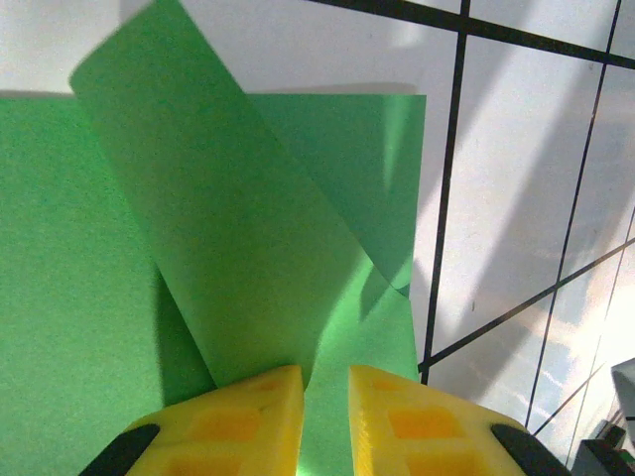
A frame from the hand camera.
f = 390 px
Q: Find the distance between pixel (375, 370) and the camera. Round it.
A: Approximately 9 cm.
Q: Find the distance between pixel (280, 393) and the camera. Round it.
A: Approximately 7 cm.
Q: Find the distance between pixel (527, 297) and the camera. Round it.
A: Approximately 17 cm.
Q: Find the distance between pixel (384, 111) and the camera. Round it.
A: Approximately 9 cm.
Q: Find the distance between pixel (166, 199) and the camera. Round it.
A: Approximately 6 cm.
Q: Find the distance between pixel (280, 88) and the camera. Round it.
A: Approximately 7 cm.
